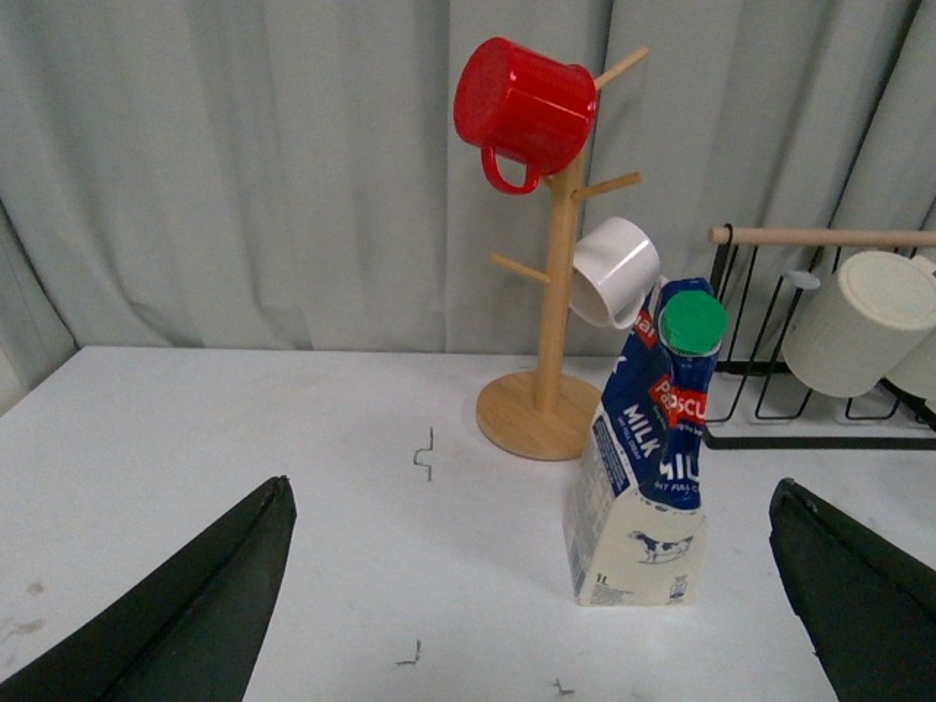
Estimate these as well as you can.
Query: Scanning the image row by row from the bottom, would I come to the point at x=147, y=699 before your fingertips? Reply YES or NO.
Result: YES
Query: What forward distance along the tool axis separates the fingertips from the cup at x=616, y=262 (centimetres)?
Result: 36.7 cm
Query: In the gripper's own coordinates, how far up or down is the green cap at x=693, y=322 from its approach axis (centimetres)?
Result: down: 5.5 cm
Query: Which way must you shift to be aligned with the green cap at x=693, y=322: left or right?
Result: right
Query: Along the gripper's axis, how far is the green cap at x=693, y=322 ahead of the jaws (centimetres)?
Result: 17.5 cm
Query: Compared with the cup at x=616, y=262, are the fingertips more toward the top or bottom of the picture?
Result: bottom
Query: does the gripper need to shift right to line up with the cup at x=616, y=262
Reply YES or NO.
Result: YES
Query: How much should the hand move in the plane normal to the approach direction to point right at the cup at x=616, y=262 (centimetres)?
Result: right: 11.1 cm, down: 9.7 cm
